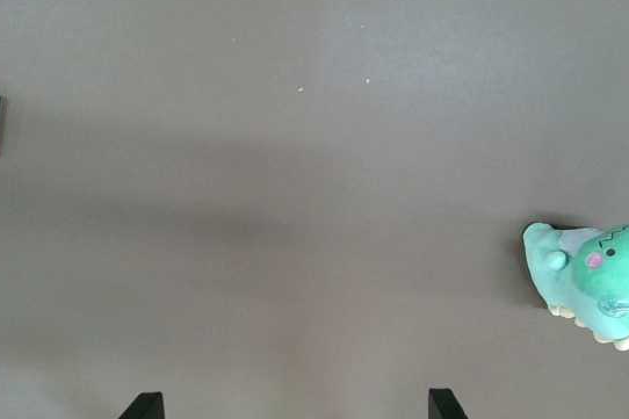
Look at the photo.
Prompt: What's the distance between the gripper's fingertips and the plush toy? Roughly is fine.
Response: 17 in

